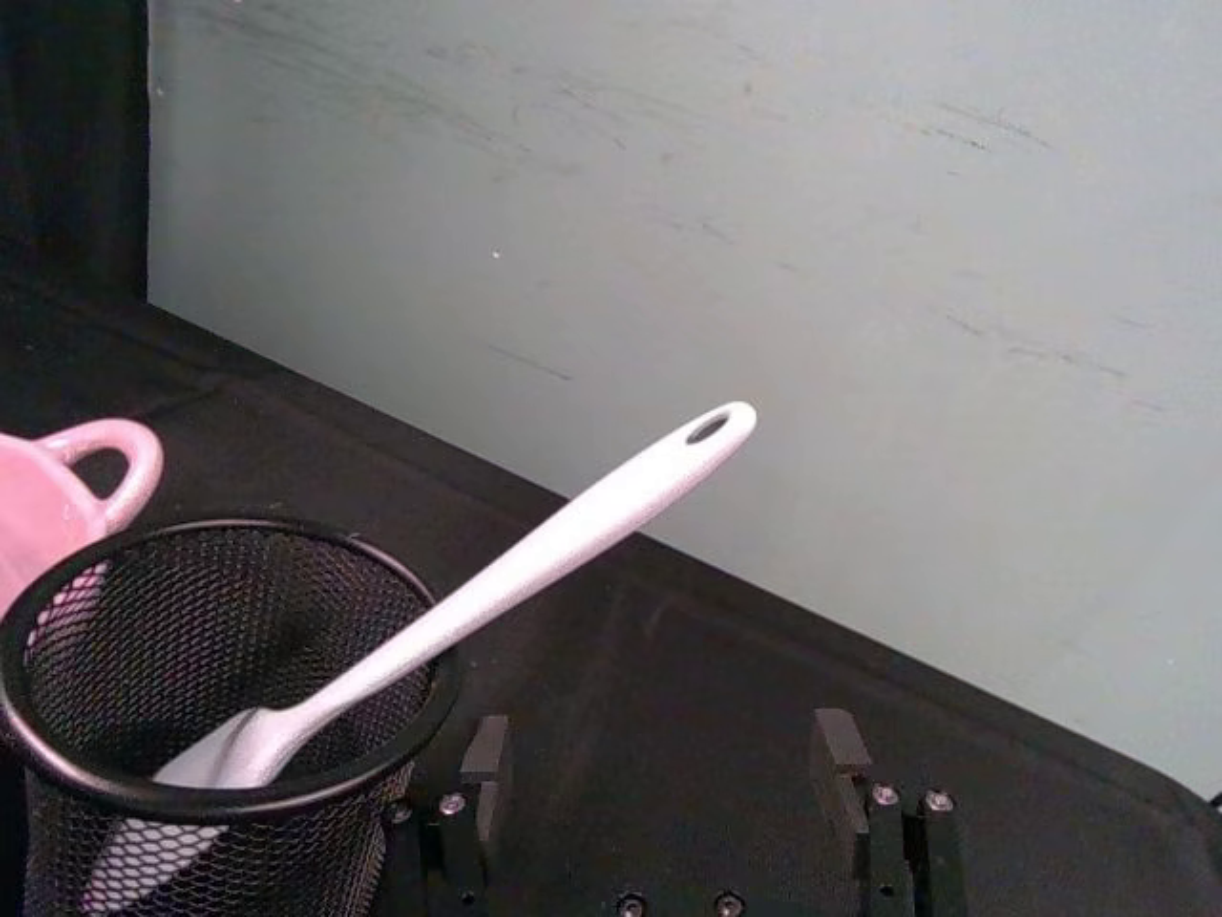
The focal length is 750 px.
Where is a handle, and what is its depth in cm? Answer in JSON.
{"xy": [604, 514], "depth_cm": 16.3}
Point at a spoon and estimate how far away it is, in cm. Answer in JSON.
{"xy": [249, 749], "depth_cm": 17.7}
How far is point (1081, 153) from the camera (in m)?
0.57
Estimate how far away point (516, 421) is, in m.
0.80
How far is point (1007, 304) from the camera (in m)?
0.62
